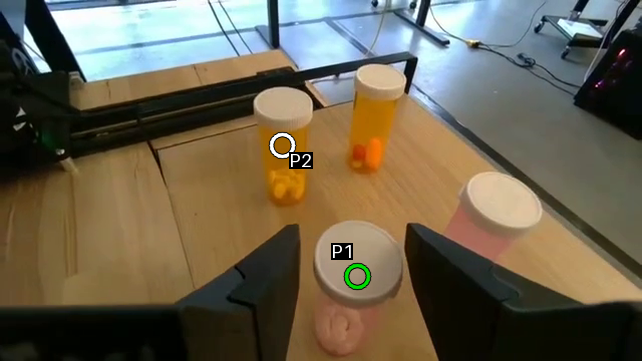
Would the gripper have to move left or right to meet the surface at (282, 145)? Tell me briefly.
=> Left, judging by the image.
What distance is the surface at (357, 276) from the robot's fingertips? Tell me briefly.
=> Estimated at 0.8 inches.
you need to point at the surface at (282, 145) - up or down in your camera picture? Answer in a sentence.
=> Shift up.
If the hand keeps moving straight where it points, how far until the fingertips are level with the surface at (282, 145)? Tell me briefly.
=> About 2.2 inches.
